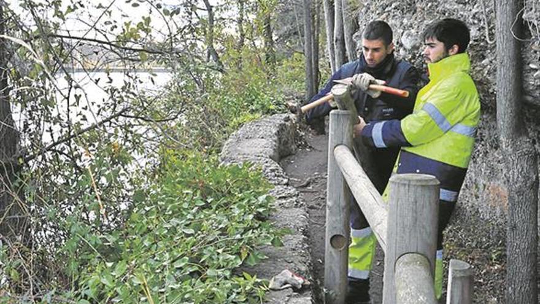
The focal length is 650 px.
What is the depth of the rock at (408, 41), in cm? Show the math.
Edges: (400, 40), (420, 40)
Actual size ≈ 24.2 cm
Size in the image = 420 − 400 = 20 px
Depth = focal length × actual size / size in the image = 650 × 24.2 / 20 = 786.5 cm
